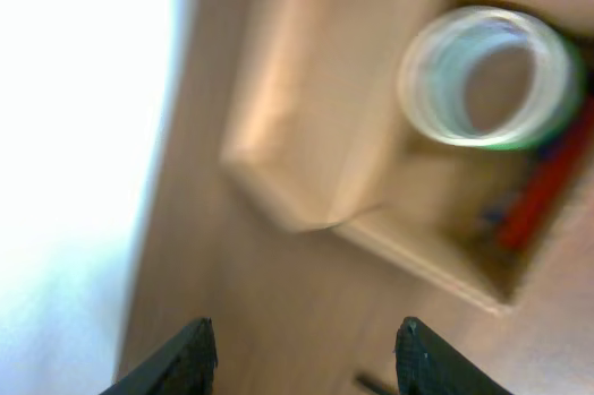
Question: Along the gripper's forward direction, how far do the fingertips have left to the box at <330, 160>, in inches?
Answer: 11.9 inches.

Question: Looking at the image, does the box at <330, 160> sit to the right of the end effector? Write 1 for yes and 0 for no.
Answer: 1

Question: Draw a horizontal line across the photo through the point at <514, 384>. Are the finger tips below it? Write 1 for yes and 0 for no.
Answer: 0.

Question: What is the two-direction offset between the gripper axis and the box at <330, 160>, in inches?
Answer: Right by 0.8 inches and down by 2.3 inches.

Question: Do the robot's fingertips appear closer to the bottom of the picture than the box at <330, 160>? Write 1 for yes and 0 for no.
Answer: 1.

